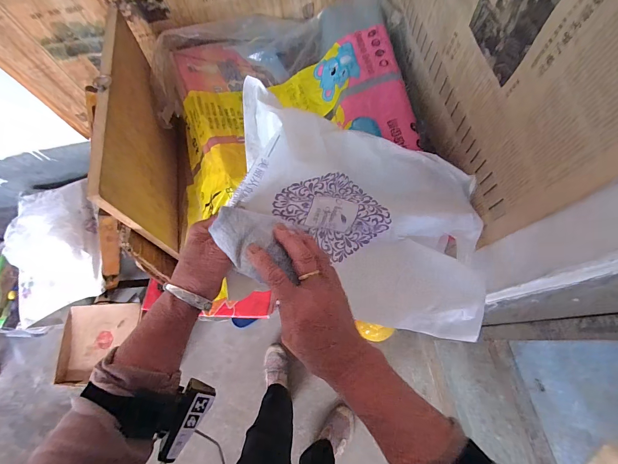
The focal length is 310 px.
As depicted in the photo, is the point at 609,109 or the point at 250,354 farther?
the point at 250,354

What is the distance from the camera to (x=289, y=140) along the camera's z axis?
346 millimetres

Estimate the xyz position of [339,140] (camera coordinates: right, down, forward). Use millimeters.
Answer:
(40, -121, 403)

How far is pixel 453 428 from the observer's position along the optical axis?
0.261 meters

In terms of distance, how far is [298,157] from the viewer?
0.363 meters

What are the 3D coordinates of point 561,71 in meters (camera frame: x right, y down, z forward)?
(0.221, -0.141, 0.268)

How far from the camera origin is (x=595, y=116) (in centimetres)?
24.3

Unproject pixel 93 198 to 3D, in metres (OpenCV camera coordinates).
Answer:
(-0.281, -0.043, 0.398)

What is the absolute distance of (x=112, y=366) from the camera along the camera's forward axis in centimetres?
26.7

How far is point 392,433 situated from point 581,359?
37.8 centimetres

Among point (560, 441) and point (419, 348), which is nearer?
point (560, 441)

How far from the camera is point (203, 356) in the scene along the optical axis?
43.87 inches

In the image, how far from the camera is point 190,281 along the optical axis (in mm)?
311

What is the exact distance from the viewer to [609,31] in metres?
0.223

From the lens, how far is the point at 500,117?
1.175 ft

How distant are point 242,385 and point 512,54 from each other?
119.2 centimetres

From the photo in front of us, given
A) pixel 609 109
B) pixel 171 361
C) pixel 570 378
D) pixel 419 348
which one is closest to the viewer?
pixel 609 109

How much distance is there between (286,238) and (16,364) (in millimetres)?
1460

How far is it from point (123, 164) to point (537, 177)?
54.6 cm

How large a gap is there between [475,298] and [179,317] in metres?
0.337

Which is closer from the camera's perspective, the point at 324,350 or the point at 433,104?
the point at 324,350

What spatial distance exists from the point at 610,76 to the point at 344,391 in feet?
1.085

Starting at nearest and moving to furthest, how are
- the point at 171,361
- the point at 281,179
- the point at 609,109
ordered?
the point at 609,109, the point at 171,361, the point at 281,179
